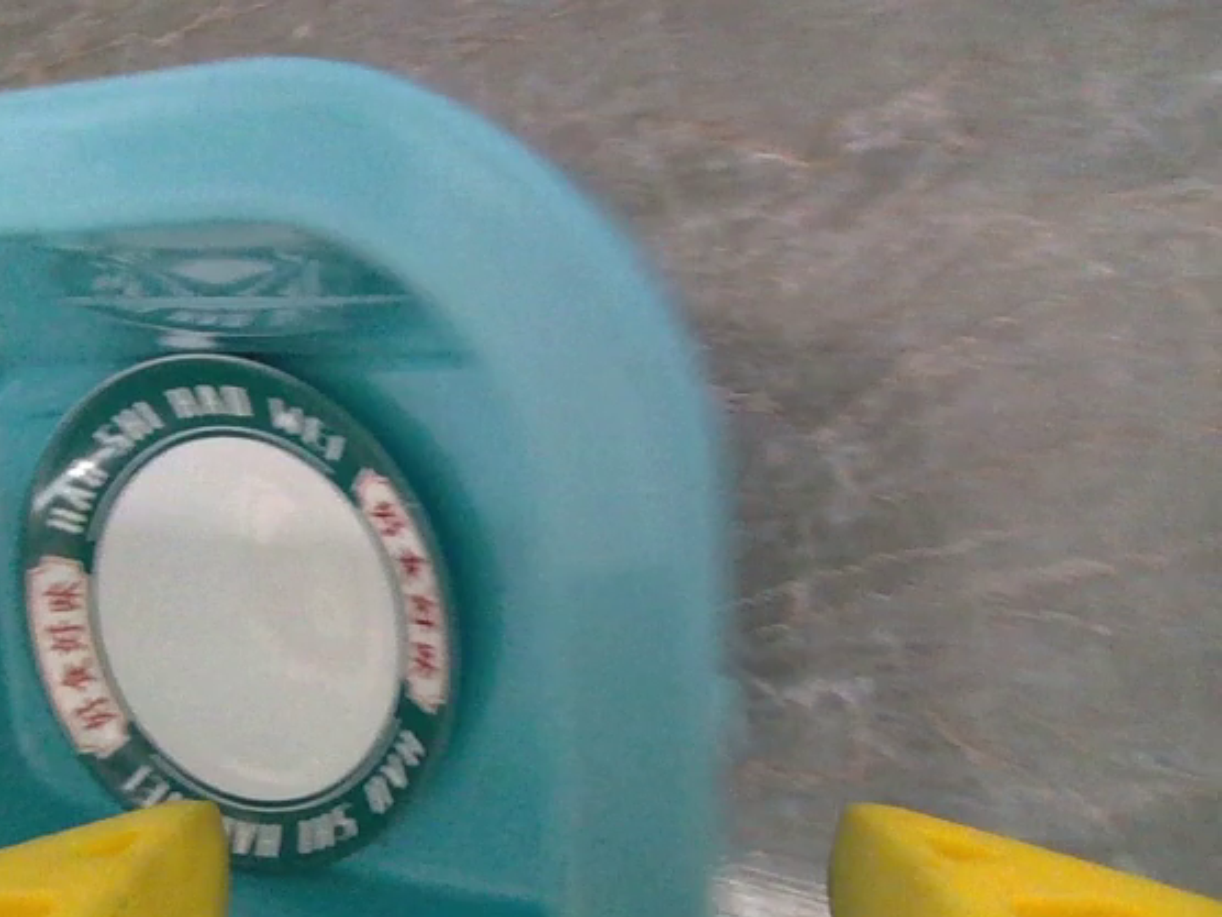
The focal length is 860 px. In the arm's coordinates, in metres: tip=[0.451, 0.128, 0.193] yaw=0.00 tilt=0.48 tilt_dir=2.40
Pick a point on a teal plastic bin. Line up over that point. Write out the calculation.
Teal plastic bin: pixel (315, 221)
Going straight down, the gripper lands at: (740, 567)
Error right in the picture ~ -0.015 m
Error up in the picture ~ 0.064 m
Picture right, in the arm's axes = (cos(yaw), sin(yaw)) = (cos(0.00), sin(0.00)) = (1.000, 0.000)
Picture up, in the arm's axes = (-sin(yaw), cos(yaw)) = (0.000, 1.000)
Move = error right * picture right + error up * picture up = -0.015 * (1.000, 0.000) + 0.064 * (0.000, 1.000) = (-0.015, 0.064) m
Goal = tip + move = (0.451, 0.128) + (-0.015, 0.064) = (0.436, 0.192) m
Distance to move = sqrt((-0.015)**2 + 0.064**2) = 0.066 m
Lined up before the move (within 0.02 m)? 0.066 >= 0.02, so no
